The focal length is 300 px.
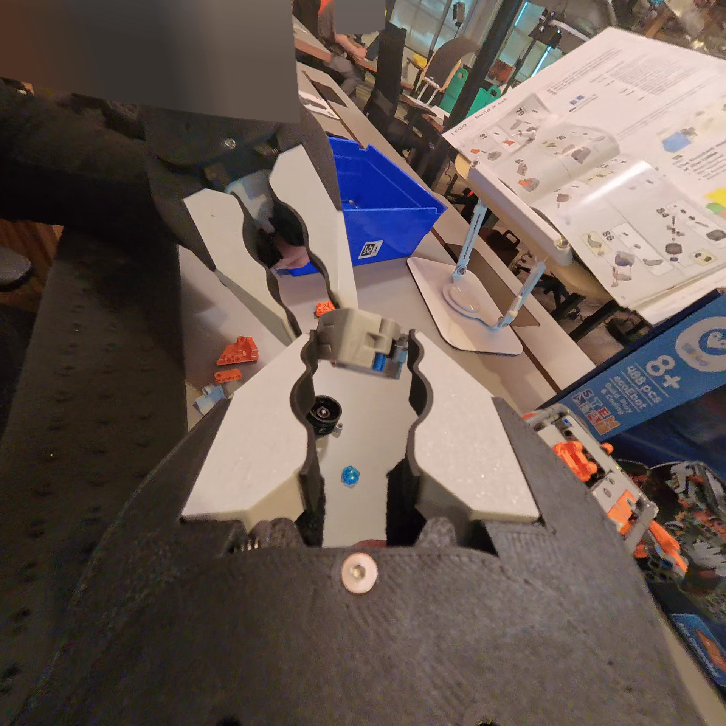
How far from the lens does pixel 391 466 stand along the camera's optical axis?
29.5 centimetres

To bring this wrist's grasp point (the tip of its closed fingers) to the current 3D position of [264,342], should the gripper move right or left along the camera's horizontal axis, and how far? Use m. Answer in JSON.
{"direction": "left", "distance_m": 0.108}

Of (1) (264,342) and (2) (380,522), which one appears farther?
(1) (264,342)

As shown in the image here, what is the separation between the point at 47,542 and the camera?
0.17 metres

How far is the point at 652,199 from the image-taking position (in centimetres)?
33.1

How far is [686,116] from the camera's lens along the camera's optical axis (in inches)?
14.17

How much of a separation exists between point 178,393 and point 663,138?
595 mm

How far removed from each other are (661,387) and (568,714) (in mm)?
359

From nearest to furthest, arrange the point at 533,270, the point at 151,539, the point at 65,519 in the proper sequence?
the point at 151,539, the point at 65,519, the point at 533,270

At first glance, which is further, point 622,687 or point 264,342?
point 264,342

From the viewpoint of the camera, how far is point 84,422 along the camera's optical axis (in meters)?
0.21

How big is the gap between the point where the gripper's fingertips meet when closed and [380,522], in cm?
18.5

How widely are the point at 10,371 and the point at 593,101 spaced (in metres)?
0.71

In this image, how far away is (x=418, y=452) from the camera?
0.07 meters

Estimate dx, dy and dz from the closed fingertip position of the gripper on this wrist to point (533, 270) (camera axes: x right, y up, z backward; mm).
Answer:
(224, 107, -249)

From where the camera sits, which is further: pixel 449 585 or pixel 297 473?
pixel 297 473

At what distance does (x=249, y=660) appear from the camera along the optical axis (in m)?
0.04

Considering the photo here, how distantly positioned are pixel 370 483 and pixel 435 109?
3256 mm

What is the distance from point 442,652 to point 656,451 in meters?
0.38

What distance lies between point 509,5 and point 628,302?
1.01 metres

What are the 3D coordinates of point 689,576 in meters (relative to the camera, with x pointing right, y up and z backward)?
(0.302, -0.197, -0.282)

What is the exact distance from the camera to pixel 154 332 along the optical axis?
0.27 meters

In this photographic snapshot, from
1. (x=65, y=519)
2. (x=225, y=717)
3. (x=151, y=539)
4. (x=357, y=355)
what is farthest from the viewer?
(x=65, y=519)

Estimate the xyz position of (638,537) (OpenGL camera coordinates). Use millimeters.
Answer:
(180, -114, -198)

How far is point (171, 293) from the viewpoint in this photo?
1.017ft

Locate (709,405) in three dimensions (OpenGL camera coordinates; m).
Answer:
(0.297, -0.037, -0.261)

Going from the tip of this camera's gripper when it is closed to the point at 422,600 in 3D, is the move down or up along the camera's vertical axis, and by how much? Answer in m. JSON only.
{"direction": "down", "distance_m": 0.051}
